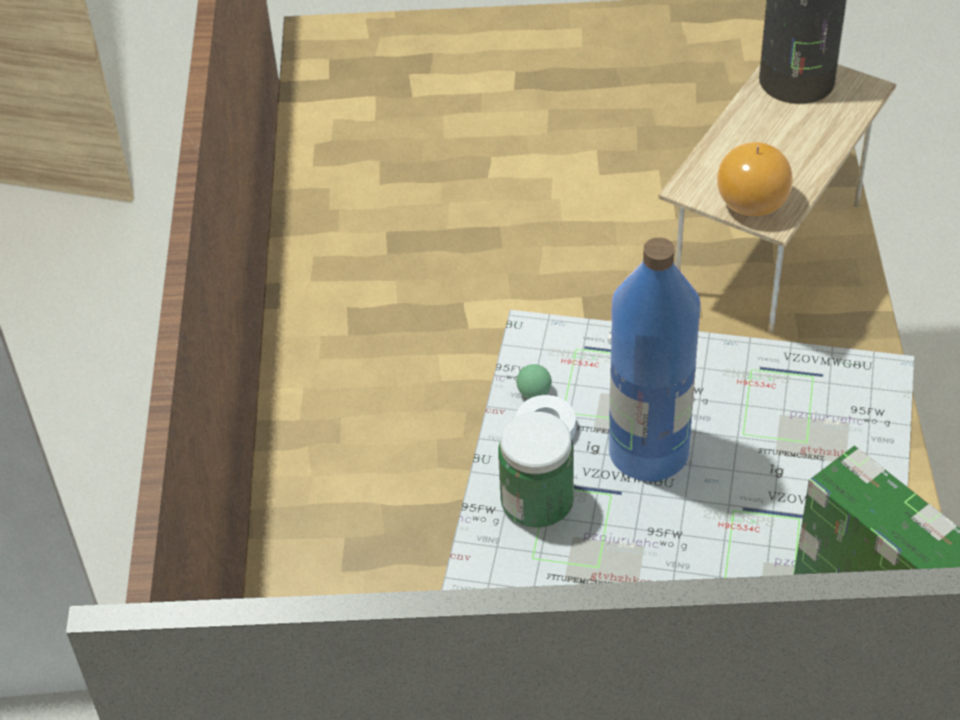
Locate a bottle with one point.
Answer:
(653, 366)

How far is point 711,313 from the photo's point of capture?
212.8 cm

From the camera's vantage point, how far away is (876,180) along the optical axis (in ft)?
11.760

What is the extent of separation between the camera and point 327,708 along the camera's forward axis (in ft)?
4.136

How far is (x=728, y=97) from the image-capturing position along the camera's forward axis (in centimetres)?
237.6

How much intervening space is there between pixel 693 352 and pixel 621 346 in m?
0.074

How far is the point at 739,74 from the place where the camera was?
7.889 feet

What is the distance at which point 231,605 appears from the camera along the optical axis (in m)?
1.190

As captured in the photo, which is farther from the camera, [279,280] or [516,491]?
[279,280]

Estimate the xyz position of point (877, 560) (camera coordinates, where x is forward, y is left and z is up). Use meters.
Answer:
(1.682, -0.364, -0.184)

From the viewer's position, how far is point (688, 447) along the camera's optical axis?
1.968 metres

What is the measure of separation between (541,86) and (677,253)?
0.412 metres

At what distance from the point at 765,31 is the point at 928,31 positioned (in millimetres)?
1945

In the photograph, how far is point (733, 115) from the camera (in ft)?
6.851

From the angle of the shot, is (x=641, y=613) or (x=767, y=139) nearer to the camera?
(x=641, y=613)

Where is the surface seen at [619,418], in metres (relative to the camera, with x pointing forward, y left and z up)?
(1.915, -0.146, -0.061)

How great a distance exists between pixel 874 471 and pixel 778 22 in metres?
0.575

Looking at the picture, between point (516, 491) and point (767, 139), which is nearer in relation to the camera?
point (516, 491)
